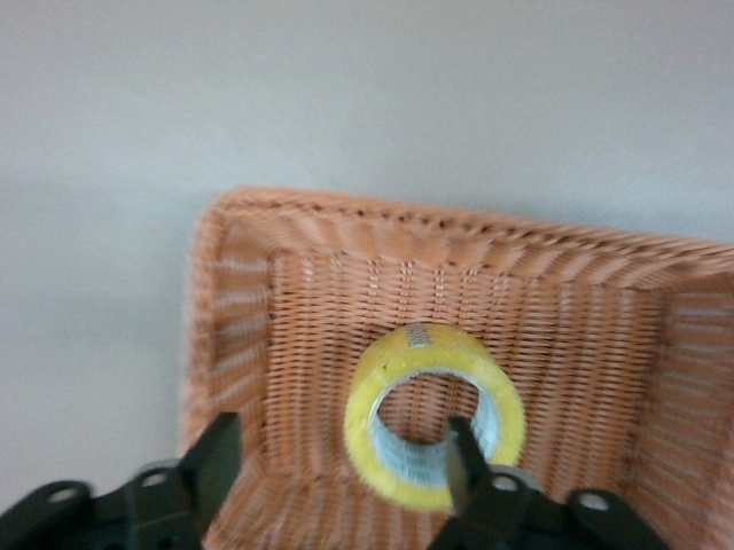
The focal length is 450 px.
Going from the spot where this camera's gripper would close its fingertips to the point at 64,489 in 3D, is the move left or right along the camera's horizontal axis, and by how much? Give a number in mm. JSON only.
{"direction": "left", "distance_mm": 63}

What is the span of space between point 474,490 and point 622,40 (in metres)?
0.302

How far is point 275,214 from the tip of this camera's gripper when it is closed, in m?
0.134

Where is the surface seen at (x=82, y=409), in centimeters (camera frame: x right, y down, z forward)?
(-21.9, 9.8, 33.4)

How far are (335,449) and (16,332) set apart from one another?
0.823 ft

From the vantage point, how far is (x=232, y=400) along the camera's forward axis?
29.6 centimetres

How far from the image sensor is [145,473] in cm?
11.5

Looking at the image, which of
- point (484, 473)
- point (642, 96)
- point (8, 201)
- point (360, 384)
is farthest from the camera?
point (8, 201)

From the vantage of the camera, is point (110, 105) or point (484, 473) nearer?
point (484, 473)

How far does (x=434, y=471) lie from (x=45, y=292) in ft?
0.997

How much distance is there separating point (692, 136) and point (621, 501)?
286mm

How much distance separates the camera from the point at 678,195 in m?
0.298

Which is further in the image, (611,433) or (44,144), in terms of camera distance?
(611,433)

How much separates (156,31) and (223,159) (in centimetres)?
9.2

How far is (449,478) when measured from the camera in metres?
0.148

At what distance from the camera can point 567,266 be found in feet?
0.920

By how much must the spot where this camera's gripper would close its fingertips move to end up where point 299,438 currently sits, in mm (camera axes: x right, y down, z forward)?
(-43, 56, 168)

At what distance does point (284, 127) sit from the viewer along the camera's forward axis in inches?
11.68

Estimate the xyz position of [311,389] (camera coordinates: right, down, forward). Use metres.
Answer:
(-0.043, 0.080, 0.325)

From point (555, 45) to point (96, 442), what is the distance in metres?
0.434

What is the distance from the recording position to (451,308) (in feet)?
1.022

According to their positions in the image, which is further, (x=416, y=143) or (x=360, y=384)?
(x=416, y=143)

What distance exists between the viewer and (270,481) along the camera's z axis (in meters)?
0.328

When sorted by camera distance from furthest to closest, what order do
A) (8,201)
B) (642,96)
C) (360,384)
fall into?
(8,201) > (642,96) > (360,384)

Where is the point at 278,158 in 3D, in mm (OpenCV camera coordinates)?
(-63, -82, 300)

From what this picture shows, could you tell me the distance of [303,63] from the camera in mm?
290

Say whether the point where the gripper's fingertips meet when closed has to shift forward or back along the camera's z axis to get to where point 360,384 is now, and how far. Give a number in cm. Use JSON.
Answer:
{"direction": "forward", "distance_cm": 10.4}
